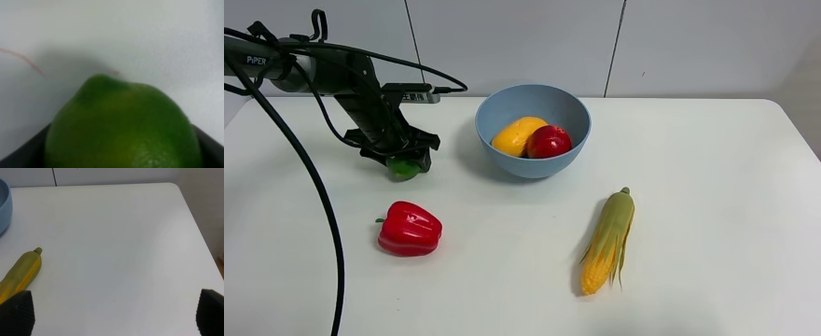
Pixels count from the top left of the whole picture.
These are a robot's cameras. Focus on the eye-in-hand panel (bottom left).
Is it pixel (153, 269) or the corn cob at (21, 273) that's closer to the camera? The corn cob at (21, 273) is nearer the lens.
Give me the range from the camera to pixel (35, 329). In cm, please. The depth is 37.9 cm.
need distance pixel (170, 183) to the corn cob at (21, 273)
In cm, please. It's about 55.8 cm.
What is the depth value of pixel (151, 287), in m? The depth is 0.443 m.
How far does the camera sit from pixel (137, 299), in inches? Pixel (137, 299) sits about 16.7 in away.
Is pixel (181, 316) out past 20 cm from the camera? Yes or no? Yes.
